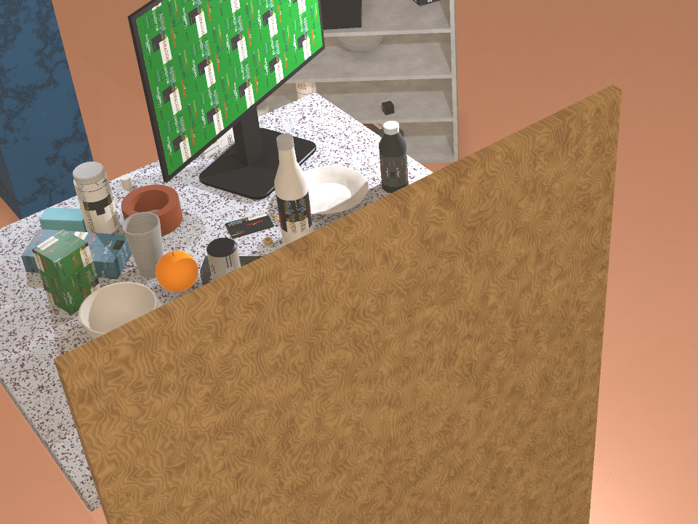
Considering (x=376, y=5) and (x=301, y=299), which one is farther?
(x=376, y=5)

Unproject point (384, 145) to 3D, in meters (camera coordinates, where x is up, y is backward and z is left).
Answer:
(0.226, -2.274, -0.068)

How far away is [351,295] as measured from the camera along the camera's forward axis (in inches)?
66.18

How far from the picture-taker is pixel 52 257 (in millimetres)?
2059

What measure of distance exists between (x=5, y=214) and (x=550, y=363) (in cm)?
236.0

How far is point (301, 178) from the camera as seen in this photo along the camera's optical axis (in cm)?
213.4

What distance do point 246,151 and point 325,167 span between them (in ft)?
0.549

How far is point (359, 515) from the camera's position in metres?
1.962

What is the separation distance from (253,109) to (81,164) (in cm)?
36.8

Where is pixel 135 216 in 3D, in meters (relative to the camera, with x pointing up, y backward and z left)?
(0.083, -2.160, 0.392)

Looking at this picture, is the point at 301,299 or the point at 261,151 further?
the point at 261,151

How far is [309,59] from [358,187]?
0.342m

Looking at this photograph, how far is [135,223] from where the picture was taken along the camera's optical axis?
216.6 cm

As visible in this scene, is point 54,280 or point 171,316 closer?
point 171,316

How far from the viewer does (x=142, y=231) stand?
2180 mm

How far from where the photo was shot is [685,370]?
3080 millimetres

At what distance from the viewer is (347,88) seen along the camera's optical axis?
3995 millimetres
